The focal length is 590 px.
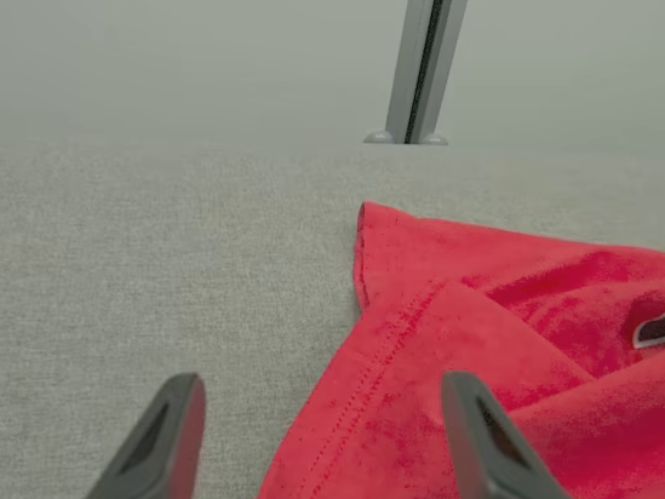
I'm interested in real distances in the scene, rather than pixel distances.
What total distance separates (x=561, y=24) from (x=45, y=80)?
59.0 centimetres

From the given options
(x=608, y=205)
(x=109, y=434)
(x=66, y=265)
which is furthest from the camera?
(x=608, y=205)

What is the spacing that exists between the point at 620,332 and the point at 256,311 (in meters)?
0.150

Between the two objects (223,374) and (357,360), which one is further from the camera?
(223,374)

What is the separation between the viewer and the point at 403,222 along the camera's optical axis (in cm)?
30.4

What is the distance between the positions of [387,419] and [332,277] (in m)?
0.108

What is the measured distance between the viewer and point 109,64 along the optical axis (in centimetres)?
68.6

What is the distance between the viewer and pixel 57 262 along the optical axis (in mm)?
273

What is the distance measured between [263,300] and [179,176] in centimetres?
13.6

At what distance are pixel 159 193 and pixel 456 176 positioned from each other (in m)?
0.186

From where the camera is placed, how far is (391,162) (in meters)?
0.414

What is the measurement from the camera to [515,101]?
785mm

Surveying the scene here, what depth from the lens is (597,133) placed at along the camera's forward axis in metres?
0.826

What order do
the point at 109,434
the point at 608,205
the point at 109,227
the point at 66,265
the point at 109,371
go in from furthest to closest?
the point at 608,205, the point at 109,227, the point at 66,265, the point at 109,371, the point at 109,434

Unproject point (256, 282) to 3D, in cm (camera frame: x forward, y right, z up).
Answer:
(27.2, -3.4, -1.6)

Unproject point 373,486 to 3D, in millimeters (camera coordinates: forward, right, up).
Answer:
(166, 12, -70)

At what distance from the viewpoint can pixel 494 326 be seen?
214 millimetres

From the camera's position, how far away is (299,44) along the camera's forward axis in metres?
0.707

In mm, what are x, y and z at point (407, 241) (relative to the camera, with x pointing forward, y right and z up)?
(296, 37, 3)

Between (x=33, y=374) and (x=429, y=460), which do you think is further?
(x=33, y=374)

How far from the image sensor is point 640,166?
454 mm

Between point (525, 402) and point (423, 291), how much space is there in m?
0.055

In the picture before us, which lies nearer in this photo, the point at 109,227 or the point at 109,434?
the point at 109,434
